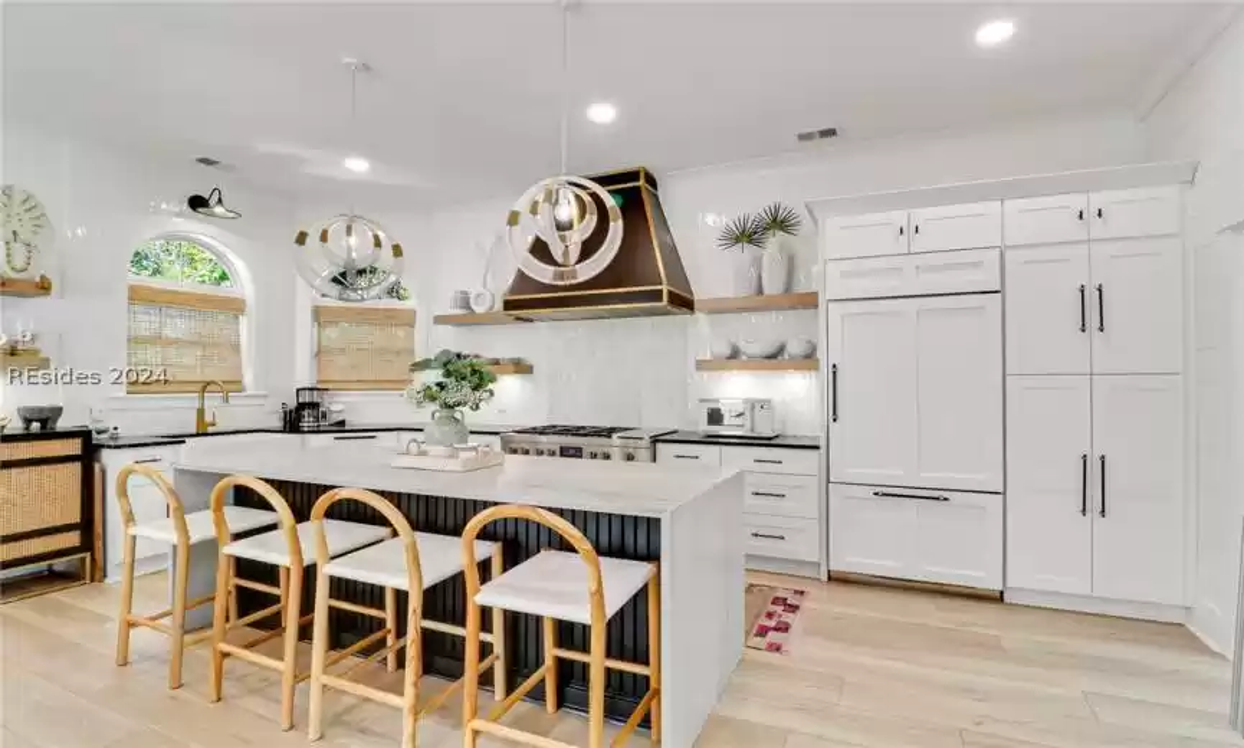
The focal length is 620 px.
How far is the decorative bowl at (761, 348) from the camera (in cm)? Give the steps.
Edge pixels: (738, 347), (784, 346)
True size ~ 32.1 cm
Apparent size = sqrt((784 - 738)**2 + (347 - 346)**2) = 46 px
Distance from the camera = focal length * true size / apparent size = 620 * 32.1 / 46 = 432.7 cm
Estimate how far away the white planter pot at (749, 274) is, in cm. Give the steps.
Edge pixels: (747, 244), (747, 296)
True size ~ 37.2 cm
Apparent size = 296 - 244 = 52 px
Distance from the camera = focal length * true size / apparent size = 620 * 37.2 / 52 = 443.5 cm
